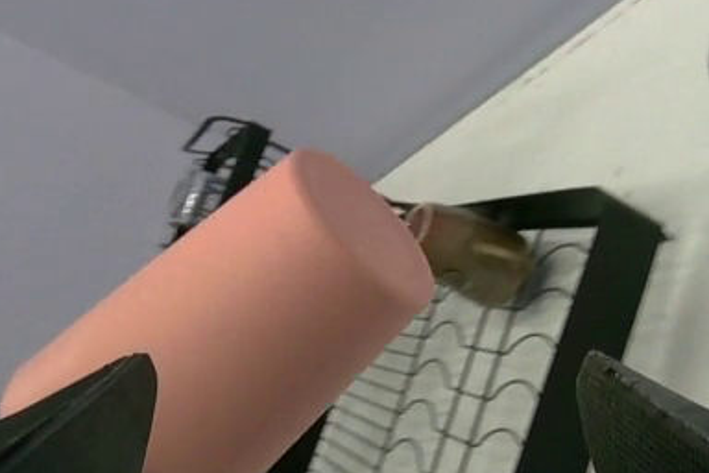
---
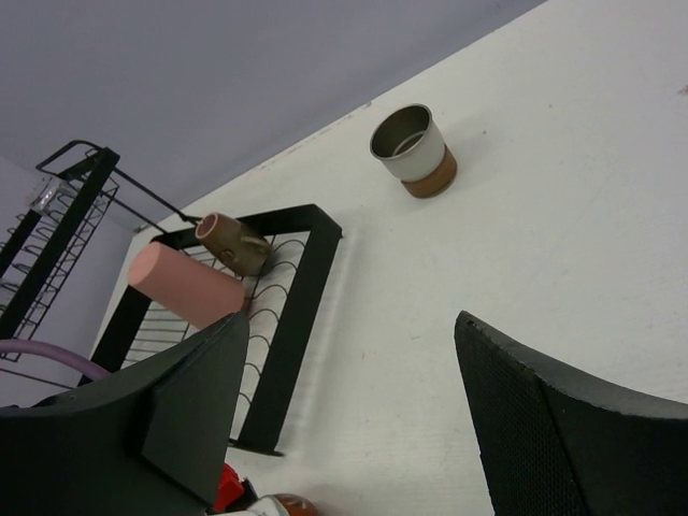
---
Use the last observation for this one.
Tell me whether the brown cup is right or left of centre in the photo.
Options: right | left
left
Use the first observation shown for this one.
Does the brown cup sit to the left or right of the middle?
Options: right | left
right
